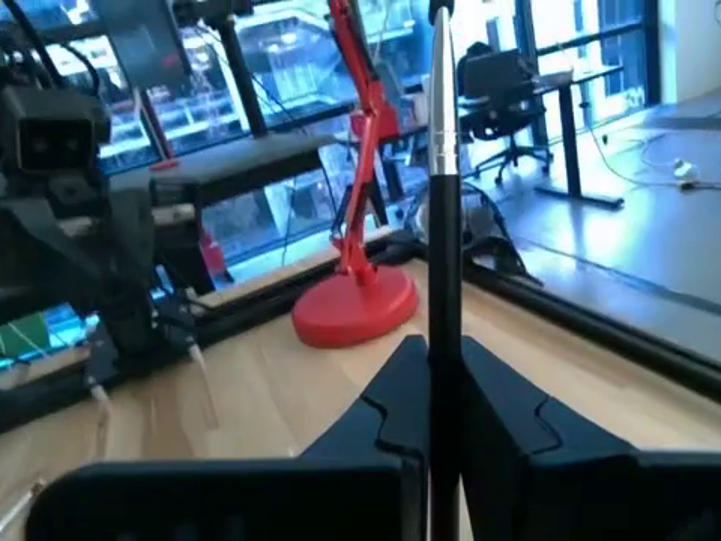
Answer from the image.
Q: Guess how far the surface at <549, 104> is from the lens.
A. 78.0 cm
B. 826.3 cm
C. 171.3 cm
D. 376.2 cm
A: D
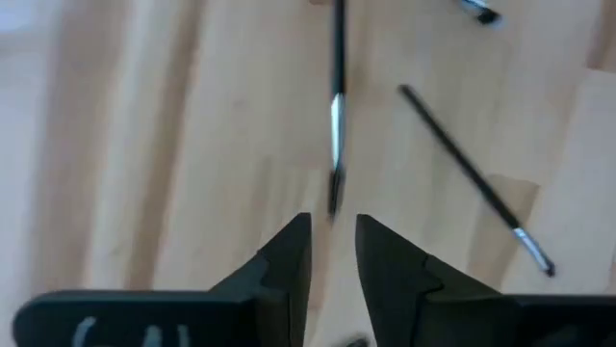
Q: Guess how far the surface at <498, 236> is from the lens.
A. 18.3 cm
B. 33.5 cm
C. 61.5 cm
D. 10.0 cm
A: A
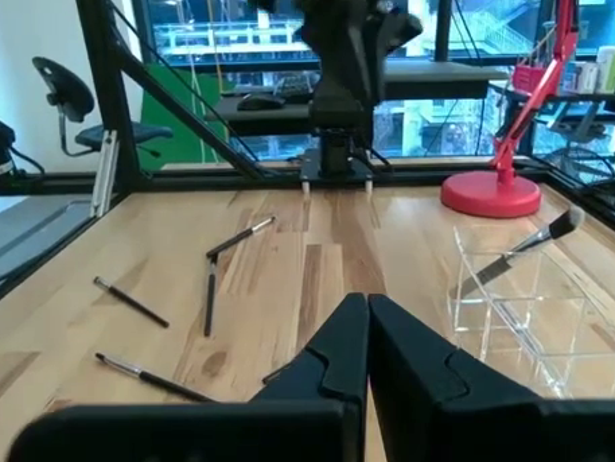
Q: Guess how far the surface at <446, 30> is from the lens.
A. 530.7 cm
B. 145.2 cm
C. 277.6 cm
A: B
